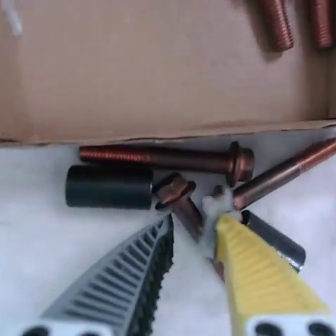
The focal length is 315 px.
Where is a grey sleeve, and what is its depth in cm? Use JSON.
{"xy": [274, 239], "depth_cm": 15.4}
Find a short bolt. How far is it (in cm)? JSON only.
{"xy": [174, 191], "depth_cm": 15.2}
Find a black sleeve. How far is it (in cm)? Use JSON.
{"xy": [108, 187], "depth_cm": 14.2}
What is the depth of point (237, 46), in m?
0.165
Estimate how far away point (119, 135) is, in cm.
15.5
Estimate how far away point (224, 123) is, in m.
0.164
